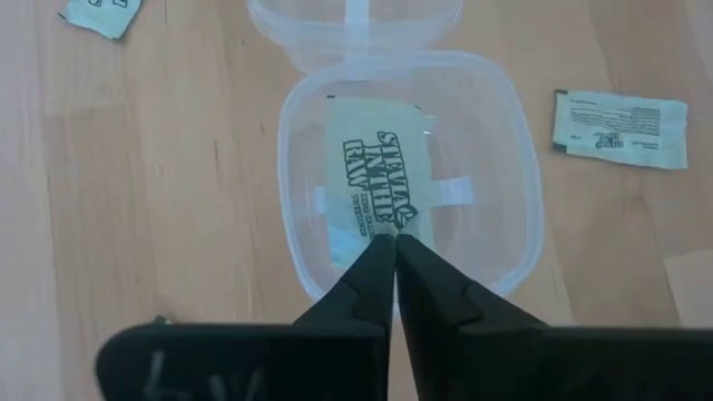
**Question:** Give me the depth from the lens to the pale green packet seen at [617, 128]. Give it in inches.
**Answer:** 7.0 in

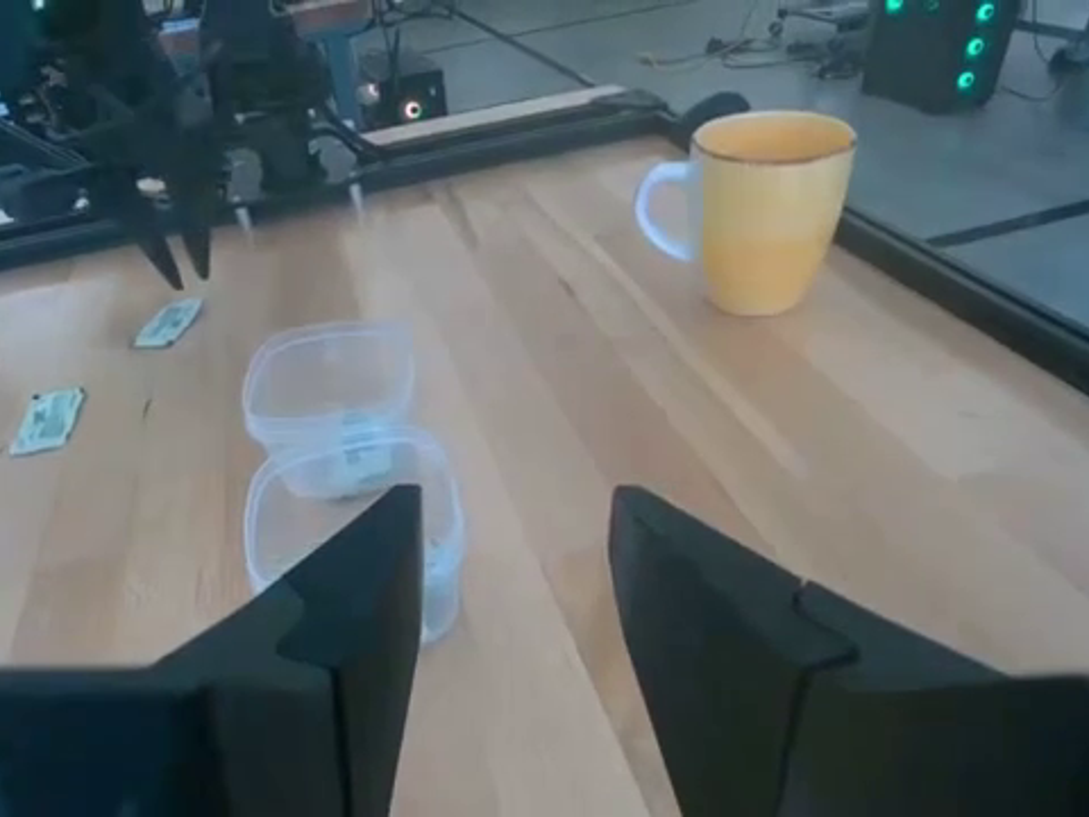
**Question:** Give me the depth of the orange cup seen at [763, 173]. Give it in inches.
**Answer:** 15.7 in

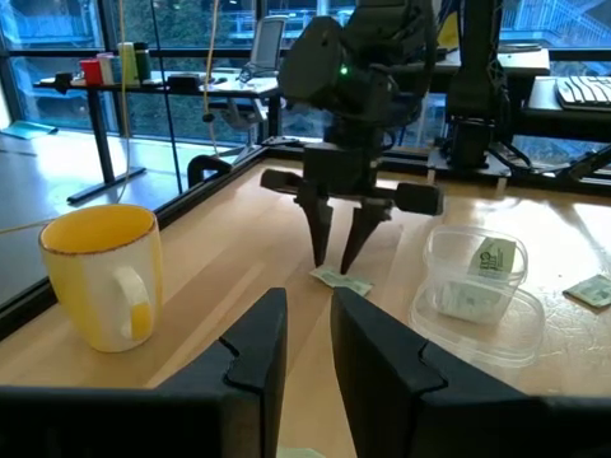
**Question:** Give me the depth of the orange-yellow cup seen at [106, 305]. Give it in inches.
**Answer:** 11.7 in

